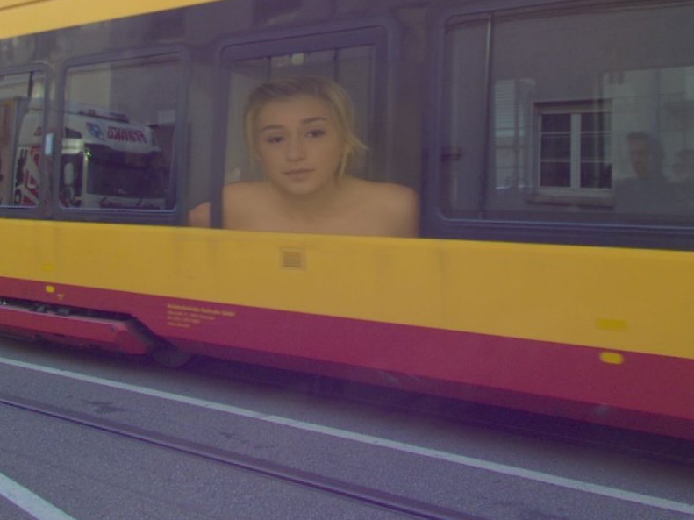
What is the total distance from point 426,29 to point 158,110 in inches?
209

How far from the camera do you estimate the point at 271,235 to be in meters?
5.76

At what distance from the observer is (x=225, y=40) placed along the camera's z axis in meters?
5.97

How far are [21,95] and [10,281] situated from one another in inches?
72.6

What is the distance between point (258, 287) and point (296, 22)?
5.72ft

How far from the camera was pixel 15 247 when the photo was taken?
7476mm

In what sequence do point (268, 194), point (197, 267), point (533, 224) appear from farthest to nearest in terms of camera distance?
point (197, 267) > point (268, 194) > point (533, 224)

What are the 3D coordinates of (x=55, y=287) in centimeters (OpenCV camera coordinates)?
(-243, 23, 721)

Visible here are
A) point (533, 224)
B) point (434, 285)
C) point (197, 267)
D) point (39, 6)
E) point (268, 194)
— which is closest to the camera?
point (533, 224)

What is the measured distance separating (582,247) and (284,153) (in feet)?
7.09

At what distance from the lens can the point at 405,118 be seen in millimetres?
7886

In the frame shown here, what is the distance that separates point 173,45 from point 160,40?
210 millimetres

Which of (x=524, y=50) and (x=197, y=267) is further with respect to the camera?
(x=197, y=267)

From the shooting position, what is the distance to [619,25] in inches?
258

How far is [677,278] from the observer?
4.33 metres

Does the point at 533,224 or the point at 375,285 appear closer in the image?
the point at 533,224

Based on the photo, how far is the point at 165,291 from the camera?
6404mm

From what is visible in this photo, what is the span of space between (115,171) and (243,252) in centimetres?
161

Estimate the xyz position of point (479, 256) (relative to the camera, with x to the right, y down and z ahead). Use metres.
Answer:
(0.73, -0.02, 4.93)

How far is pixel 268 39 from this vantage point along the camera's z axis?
576 centimetres

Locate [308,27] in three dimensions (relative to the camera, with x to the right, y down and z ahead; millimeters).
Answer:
(-260, -1499, 5700)

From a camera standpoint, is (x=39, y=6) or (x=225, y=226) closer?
(x=225, y=226)

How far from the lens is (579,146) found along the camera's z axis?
6.38 meters
